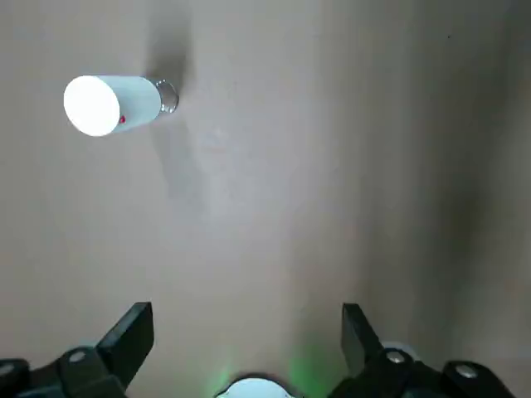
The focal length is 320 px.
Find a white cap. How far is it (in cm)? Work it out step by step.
Pixel: (91, 101)
Opposite edges: (92, 76), (92, 135)
Size in the image = 135 - 76 = 59 px
True size ~ 5.9 cm
Depth = focal length * true size / size in the image = 320 * 5.9 / 59 = 32.0 cm
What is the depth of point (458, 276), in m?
0.562
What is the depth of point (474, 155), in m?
0.488
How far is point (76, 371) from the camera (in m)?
0.092
